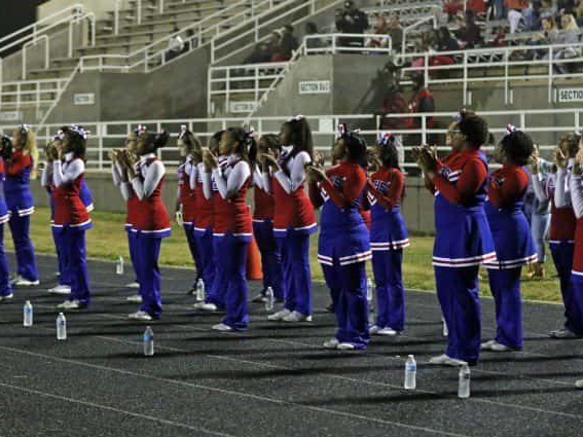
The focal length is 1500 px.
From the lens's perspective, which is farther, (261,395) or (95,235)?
(95,235)

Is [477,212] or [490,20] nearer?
[477,212]

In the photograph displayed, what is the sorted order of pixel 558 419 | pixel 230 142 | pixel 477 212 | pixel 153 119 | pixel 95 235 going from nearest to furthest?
pixel 558 419 → pixel 477 212 → pixel 230 142 → pixel 95 235 → pixel 153 119

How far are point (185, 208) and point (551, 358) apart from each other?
572 centimetres

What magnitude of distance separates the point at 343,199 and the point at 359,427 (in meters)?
3.42

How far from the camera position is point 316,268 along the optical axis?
21.1 meters

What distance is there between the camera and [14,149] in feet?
57.1

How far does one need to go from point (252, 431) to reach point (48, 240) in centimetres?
1768

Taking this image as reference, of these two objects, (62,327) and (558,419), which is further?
(62,327)

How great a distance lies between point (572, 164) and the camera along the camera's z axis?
452 inches

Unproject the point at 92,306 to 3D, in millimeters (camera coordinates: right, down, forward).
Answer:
(-2130, 944, 15993)

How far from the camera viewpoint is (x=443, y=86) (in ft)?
100

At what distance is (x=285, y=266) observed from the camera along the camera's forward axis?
599 inches

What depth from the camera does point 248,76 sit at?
35.9 m

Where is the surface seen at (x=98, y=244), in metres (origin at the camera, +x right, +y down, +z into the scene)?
(-3.31, 0.44, 25.63)

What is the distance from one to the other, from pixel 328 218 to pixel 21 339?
3.03 m

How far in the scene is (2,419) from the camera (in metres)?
9.51

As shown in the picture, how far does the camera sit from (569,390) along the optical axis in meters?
10.7

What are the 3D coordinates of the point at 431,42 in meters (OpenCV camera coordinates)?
(2.92, -3.68, 31.44)

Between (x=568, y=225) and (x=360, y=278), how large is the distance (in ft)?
6.93

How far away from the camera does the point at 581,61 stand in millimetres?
27389

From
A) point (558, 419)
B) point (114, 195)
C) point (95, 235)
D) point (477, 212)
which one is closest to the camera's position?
point (558, 419)

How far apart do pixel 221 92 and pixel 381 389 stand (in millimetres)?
25418
